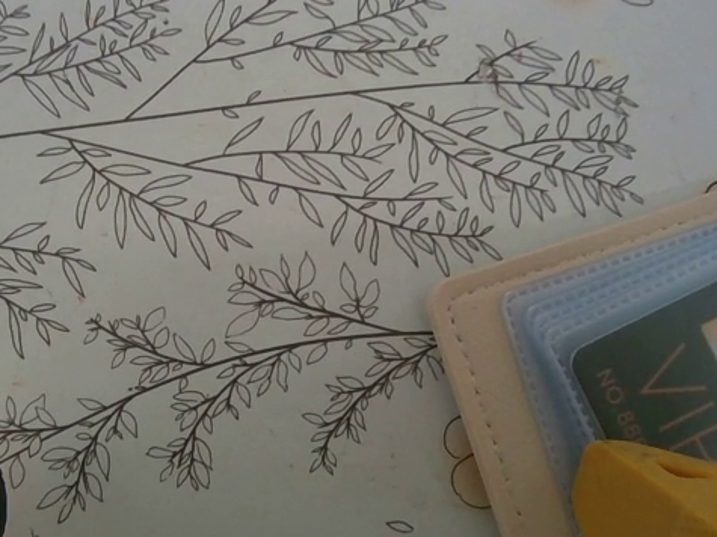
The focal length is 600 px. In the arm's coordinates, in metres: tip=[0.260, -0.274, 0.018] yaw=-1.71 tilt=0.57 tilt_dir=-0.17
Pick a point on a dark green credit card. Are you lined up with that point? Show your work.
Dark green credit card: pixel (675, 380)
Spot straight below the gripper: (285, 460)
Offset right in the picture ≈ 0.062 m
Offset up in the picture ≈ 0.014 m
Picture right, in the arm's axes = (cos(yaw), sin(yaw)) = (cos(-1.71), sin(-1.71)) = (-0.139, -0.990)
Picture up, in the arm's axes = (-sin(yaw), cos(yaw)) = (0.990, -0.139)
Move = offset right × picture right + offset up × picture up = 0.062 × (-0.139, -0.990) + 0.014 × (0.990, -0.139) = (0.005, -0.063) m
New position = tip + move = (0.260, -0.274) + (0.005, -0.063) = (0.265, -0.337) m
Distance to move = √(0.005² + (-0.063)²) = 0.063 m
Lined up (within 0.02 m)? 0.063 ≥ 0.02, so no
